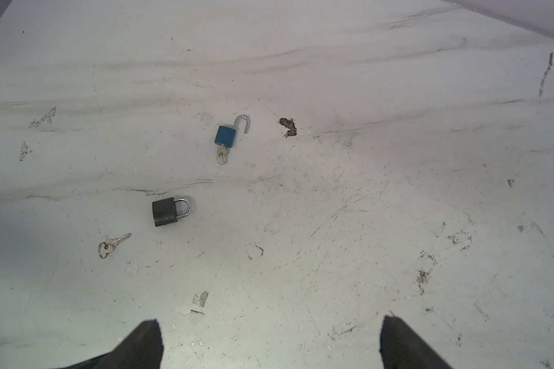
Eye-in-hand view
Which side edge of the frame is the loose key at x=112, y=246 closest to: left or right?
left
Which of left or right would make the claim 'the loose key at x=112, y=246 isn't on the gripper's ___' a lie, judging by the camera view?
left
If this image were shown on a transparent display and viewed from its front, is the shut dark grey padlock at x=165, y=212 to the right or left of the brown chip at x=289, y=126?
left
Viewing the camera frame correctly, on which side of the gripper is the small blue padlock at x=226, y=136, left or right?
left
To make the shut dark grey padlock at x=165, y=212 bump the brown chip at x=289, y=126 by a sideways shove, should the shove go rightward or leftward, as the camera sees it?
rightward
